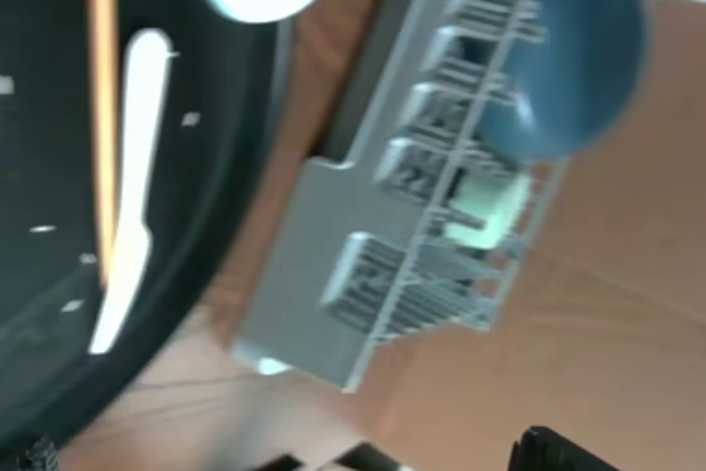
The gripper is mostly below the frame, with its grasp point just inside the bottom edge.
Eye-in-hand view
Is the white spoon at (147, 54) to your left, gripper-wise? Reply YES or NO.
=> YES
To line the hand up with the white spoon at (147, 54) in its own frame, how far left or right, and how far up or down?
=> 6.3 centimeters to the left, then 3.1 centimeters up
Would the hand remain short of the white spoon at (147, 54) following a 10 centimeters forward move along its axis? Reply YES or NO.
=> YES
